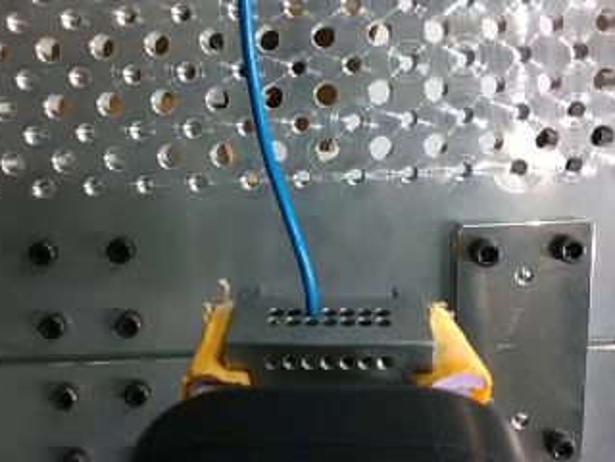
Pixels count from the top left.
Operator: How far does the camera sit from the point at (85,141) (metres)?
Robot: 0.222
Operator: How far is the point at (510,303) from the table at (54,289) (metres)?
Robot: 0.180
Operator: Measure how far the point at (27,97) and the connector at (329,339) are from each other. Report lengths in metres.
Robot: 0.169
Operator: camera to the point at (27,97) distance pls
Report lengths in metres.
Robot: 0.219
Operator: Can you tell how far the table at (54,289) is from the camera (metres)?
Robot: 0.233
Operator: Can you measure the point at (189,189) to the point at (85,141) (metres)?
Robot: 0.042
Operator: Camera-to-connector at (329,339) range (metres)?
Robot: 0.110
